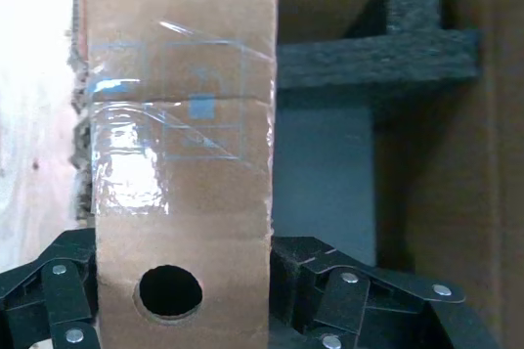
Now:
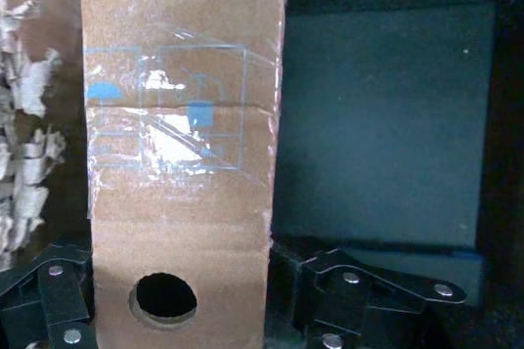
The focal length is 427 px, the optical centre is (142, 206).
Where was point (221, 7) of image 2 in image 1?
moved
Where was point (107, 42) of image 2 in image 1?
moved
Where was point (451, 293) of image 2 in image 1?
on the gripper
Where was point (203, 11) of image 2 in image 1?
moved
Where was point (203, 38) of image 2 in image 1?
moved
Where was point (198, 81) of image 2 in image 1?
moved
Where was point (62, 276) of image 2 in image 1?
on the gripper
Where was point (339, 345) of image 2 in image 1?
on the gripper
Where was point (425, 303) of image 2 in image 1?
on the gripper
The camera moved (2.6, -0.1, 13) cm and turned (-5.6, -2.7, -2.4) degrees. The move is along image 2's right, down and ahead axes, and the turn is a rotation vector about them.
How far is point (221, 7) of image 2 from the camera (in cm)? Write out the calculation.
In image 1: it moved, so can't triangulate
Depth by eye: about 11.2 cm
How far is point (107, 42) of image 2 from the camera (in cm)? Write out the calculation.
In image 1: it moved, so can't triangulate
Depth by eye: about 11.8 cm
